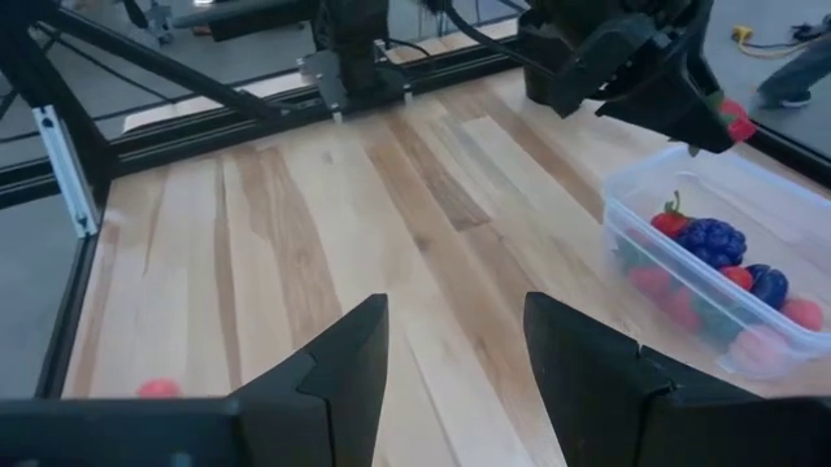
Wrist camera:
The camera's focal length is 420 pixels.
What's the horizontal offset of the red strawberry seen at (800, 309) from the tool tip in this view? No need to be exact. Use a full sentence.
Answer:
In the left-right direction, the red strawberry seen at (800, 309) is displaced from the claw by 27 cm right.
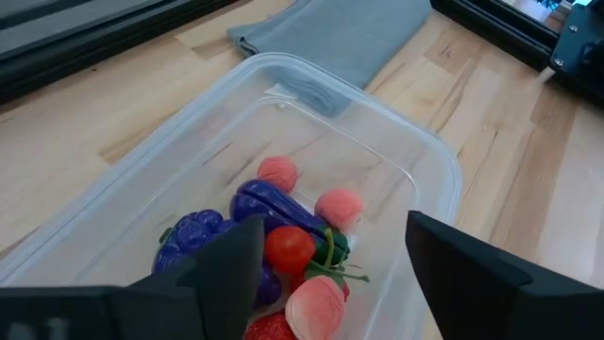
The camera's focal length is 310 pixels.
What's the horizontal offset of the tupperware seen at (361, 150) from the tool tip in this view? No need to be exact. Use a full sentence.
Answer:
In the left-right direction, the tupperware seen at (361, 150) is displaced from the claw by 4 cm right.
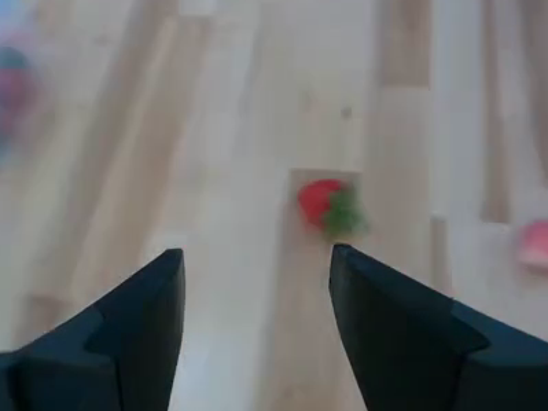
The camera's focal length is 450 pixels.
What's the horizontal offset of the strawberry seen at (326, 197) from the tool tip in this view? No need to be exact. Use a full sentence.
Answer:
In the left-right direction, the strawberry seen at (326, 197) is displaced from the claw by 6 cm right.
